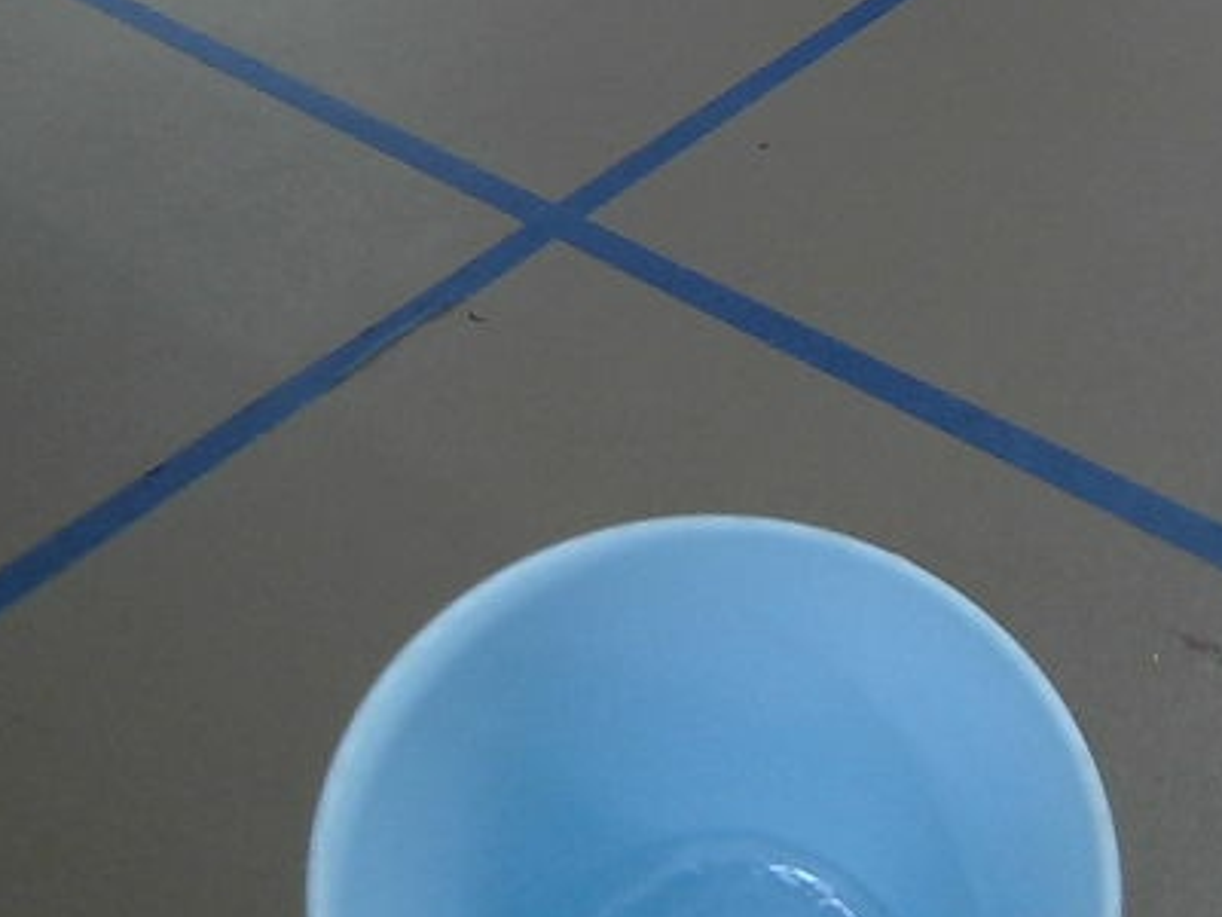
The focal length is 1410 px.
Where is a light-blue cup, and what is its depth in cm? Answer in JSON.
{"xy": [710, 811], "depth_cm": 19.8}
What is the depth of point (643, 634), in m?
0.18
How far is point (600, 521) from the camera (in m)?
0.28
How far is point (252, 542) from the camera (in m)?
0.28
